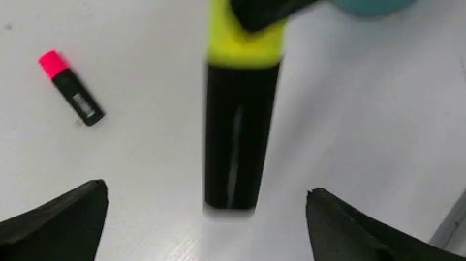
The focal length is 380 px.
The pink-capped highlighter at pixel column 72, row 89 measures 0.027 m across.
Between the yellow-capped highlighter at pixel column 238, row 128 and the pink-capped highlighter at pixel column 72, row 89, the distance is 0.347 m.
The distance from the camera to the yellow-capped highlighter at pixel column 238, row 128 is 0.153 m.
